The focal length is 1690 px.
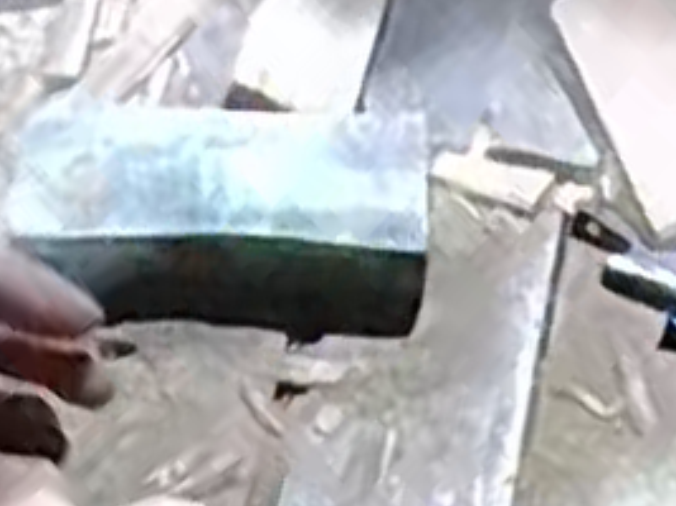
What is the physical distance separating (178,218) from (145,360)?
5.8cm

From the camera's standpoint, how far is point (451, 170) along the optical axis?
0.714 meters

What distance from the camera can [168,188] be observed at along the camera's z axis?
657mm

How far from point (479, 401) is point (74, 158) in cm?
18.4

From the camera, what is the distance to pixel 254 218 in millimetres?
658

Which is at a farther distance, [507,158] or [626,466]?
[507,158]

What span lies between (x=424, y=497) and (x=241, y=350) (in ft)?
0.308

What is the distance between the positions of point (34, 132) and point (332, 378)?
15.7 cm

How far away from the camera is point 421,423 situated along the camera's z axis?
0.652m

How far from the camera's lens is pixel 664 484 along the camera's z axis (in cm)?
64.0

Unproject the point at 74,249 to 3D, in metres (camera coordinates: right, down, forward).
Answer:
(-0.102, -0.001, 0.652)

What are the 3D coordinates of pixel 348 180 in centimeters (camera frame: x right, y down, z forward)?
(0.4, -2.8, 66.5)

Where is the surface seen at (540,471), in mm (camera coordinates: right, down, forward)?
(75, 82, 641)

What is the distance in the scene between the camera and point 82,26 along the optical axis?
764mm

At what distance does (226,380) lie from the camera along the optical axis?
0.661 metres

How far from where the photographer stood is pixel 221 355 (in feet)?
2.189

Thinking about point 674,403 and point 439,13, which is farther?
point 439,13

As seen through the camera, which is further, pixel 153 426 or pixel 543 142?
pixel 543 142

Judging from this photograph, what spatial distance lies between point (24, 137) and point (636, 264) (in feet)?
0.824

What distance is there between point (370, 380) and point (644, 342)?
10.7cm

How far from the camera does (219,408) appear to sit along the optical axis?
0.654 m
